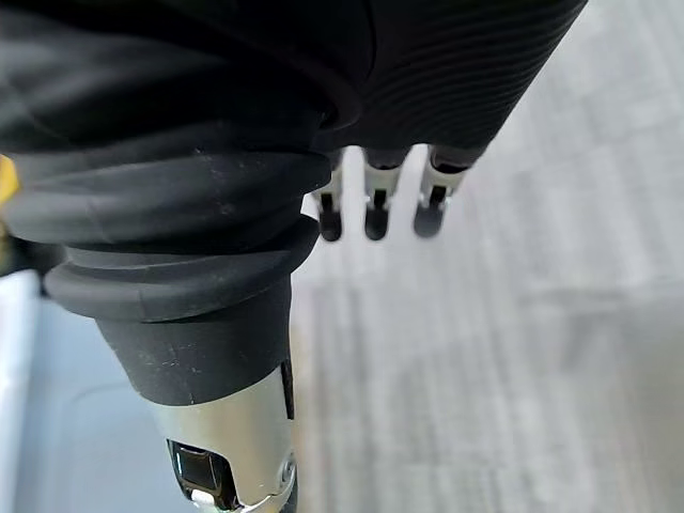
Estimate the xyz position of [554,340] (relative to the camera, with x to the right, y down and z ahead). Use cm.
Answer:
(32.4, 10.5, 48.1)

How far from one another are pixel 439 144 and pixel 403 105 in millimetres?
26

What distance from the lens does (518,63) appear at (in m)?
0.07

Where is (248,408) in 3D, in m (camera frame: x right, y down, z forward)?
(-0.022, 0.035, 0.082)

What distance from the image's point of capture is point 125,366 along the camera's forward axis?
0.07 metres

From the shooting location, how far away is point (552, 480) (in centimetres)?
45.8

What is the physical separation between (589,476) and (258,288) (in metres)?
0.59

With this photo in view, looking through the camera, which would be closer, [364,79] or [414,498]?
[364,79]

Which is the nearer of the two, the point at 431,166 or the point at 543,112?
the point at 431,166

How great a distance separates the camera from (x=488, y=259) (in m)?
0.55

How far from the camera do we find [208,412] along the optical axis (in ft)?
0.26

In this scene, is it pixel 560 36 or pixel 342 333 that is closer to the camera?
pixel 560 36

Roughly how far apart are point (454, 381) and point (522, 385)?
0.326 feet

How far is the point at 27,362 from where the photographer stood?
0.37 metres

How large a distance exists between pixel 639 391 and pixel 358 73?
0.57 m

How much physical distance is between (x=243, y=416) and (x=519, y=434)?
547 millimetres

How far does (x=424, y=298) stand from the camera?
0.60 metres

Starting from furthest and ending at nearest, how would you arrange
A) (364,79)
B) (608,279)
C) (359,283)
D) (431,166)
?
(359,283), (608,279), (431,166), (364,79)

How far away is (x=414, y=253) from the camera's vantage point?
2.031 feet

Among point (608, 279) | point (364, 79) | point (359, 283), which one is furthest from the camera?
point (359, 283)

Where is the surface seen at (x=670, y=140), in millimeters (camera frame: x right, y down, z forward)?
(461, -178, 437)

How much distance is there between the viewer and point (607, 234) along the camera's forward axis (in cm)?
46.3

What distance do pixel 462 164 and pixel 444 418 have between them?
0.53 metres
